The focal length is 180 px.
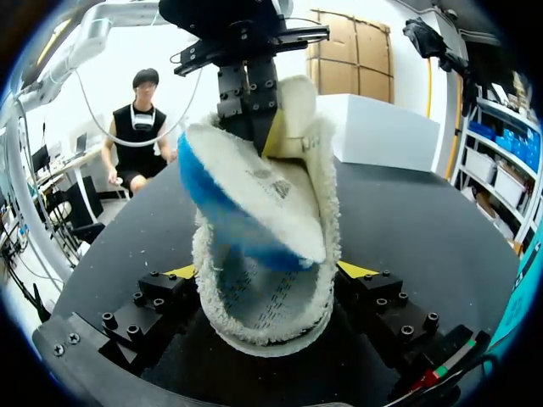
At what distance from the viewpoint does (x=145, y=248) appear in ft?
0.446

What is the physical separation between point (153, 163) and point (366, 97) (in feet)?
5.730

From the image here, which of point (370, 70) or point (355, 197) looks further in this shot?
point (370, 70)

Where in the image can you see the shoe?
[255, 315]

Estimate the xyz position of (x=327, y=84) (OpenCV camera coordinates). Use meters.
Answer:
(0.427, -0.907, 1.132)

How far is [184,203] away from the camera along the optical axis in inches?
8.15

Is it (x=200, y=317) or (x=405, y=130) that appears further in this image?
(x=405, y=130)

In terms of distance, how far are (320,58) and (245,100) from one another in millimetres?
1432

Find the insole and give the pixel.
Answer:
(255, 195)

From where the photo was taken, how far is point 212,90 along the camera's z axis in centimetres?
126.1

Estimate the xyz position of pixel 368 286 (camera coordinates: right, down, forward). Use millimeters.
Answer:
(42, 37, 64)

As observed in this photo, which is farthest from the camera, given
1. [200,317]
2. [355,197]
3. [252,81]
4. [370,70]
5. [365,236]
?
[370,70]

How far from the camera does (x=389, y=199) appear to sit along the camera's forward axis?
0.216 meters

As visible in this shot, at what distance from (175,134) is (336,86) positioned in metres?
1.472

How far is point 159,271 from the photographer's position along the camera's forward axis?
0.116 meters

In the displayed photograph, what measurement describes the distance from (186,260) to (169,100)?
174.1 cm

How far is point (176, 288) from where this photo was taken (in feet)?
0.208

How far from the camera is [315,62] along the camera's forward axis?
3.443 feet

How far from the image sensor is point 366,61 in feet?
3.291
